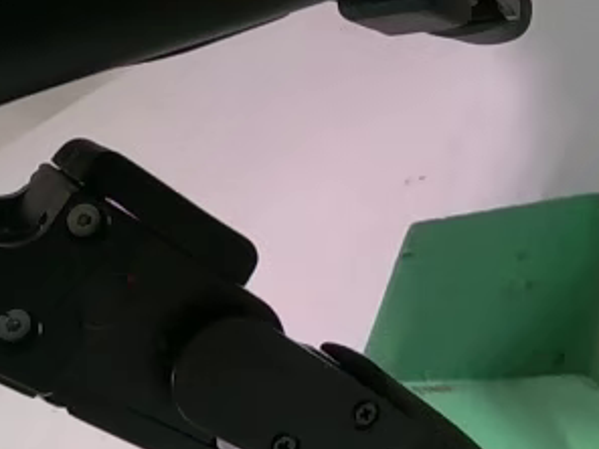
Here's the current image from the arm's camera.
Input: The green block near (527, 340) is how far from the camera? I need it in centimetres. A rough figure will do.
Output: 15 cm.
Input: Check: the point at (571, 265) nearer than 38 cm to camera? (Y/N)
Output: Y.
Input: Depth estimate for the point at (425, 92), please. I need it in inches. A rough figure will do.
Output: 13 in.
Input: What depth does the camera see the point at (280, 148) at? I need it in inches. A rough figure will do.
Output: 13 in.
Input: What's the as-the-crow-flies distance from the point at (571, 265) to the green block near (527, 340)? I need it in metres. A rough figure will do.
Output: 0.02 m.
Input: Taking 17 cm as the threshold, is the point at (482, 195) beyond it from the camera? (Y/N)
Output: Y.
